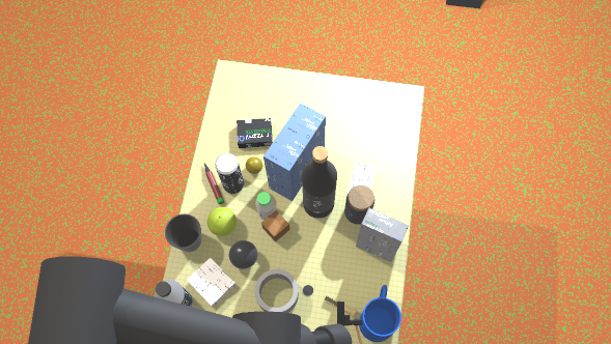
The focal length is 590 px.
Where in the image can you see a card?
[362, 176]

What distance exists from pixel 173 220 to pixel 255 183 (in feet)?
0.739

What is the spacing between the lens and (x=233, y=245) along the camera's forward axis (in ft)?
4.420

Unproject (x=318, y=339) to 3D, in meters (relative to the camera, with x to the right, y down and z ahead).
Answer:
(0.021, 0.262, 0.916)

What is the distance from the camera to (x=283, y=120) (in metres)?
1.527

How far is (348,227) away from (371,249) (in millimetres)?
90

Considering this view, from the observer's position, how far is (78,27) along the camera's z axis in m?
2.554

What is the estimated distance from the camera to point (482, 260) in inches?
84.47

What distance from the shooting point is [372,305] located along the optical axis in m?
1.304

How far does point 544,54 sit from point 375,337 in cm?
171.1

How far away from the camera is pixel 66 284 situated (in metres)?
0.694

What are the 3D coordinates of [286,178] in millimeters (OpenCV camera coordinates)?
(-42, 16, 1315)

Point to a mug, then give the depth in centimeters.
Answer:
(380, 318), 132.9 centimeters

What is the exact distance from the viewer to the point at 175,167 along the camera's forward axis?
7.541ft

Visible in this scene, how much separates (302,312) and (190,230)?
332mm

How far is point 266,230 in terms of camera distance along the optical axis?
139.6 centimetres
